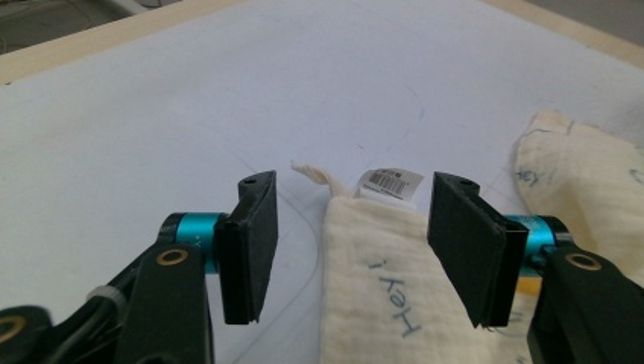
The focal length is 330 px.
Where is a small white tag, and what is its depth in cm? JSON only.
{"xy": [394, 182], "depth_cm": 18.2}
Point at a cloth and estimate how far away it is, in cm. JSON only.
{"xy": [577, 167], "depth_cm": 18.1}
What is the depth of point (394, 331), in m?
0.139
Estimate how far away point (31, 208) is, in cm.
15.9
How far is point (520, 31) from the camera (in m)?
0.315
